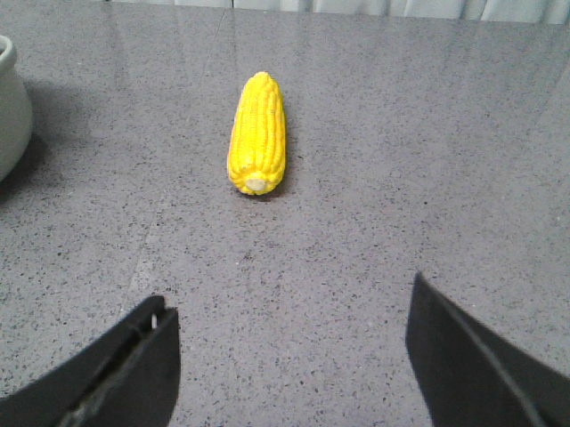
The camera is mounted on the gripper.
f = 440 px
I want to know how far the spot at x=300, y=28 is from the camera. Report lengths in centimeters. 65.2 centimeters.
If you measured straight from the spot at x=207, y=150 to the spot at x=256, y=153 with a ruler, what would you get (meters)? 0.087 meters.
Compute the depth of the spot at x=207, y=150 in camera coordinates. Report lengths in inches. 17.4 inches.
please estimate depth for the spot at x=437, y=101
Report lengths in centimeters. 52.0 centimeters.
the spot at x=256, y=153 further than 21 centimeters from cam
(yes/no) Yes.
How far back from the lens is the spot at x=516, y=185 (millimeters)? 419 millimeters.
